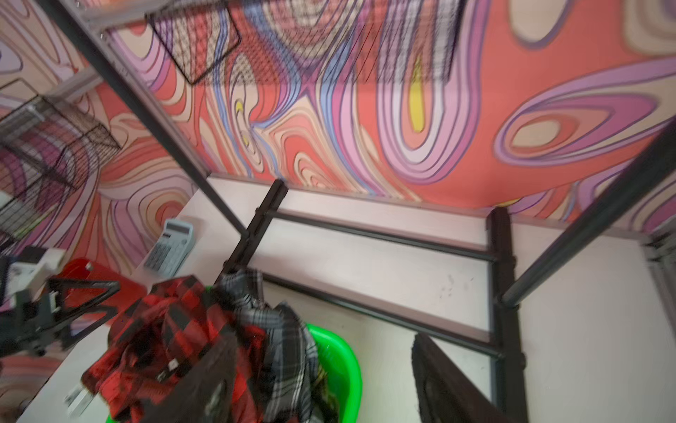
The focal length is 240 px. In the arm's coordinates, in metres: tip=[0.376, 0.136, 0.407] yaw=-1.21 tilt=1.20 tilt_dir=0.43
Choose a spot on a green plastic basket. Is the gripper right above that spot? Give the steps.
Green plastic basket: at (339, 362)
Where the gripper would land: (373, 415)
Gap right in the picture ~ -0.045 m
Gap up in the picture ~ 0.057 m
Picture right, in the arm's axes = (cos(yaw), sin(yaw)) = (cos(-1.21), sin(-1.21)) = (0.353, -0.936)
Picture up, in the arm's axes = (-sin(yaw), cos(yaw)) = (0.936, 0.353)
Move = gap right * picture right + gap up * picture up = -0.045 * (0.353, -0.936) + 0.057 * (0.936, 0.353) = (0.037, 0.062) m
New position = tip + move = (0.376, 0.136) + (0.037, 0.062) = (0.413, 0.198) m
Distance to move = sqrt(0.037**2 + 0.062**2) = 0.072 m
Lined up (within 0.02 m)? 0.072 >= 0.02, so no
